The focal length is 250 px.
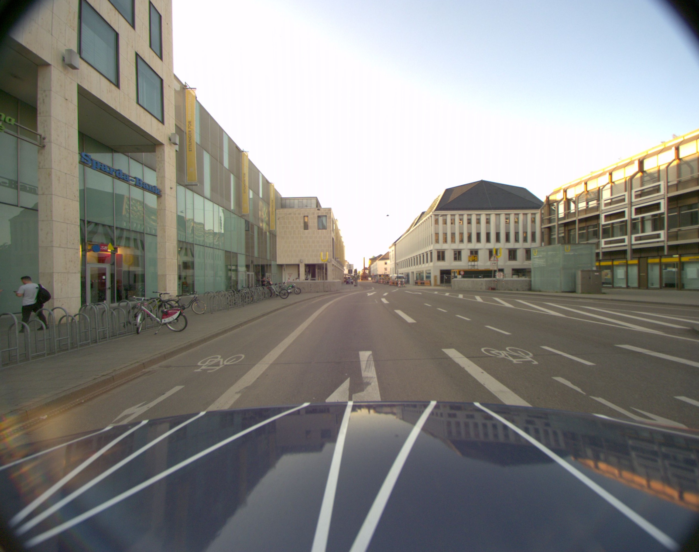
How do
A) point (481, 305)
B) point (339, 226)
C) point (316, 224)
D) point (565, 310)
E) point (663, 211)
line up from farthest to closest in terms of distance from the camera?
1. point (339, 226)
2. point (316, 224)
3. point (663, 211)
4. point (481, 305)
5. point (565, 310)

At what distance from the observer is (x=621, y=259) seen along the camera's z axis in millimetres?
25237

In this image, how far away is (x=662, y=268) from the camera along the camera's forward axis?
2193 cm

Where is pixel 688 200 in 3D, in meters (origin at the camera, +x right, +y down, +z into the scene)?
(27.51, -6.40, 20.02)

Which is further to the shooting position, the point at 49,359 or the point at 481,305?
the point at 481,305

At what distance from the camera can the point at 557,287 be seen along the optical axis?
822 inches

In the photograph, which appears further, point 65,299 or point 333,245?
point 333,245

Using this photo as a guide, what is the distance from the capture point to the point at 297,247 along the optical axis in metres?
43.7

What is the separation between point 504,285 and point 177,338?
26.5m

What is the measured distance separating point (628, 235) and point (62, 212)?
39.4 meters

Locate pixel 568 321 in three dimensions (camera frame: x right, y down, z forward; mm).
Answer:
(6848, 1352, 7719)

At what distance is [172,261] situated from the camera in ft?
46.5

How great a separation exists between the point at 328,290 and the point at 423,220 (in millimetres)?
30907

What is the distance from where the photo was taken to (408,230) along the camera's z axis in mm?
66700

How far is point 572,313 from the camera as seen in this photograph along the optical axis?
31.4ft

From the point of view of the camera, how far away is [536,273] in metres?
23.2

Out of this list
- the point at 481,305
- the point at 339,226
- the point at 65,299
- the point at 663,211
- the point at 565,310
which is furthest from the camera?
the point at 339,226

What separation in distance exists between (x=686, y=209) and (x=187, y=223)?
42.7 m

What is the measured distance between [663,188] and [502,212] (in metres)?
22.6

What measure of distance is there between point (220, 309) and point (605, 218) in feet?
120

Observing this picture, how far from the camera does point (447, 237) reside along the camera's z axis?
4357 centimetres

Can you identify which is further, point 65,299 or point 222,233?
point 222,233

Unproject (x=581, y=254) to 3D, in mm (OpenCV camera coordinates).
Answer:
(19134, -1970, 20328)
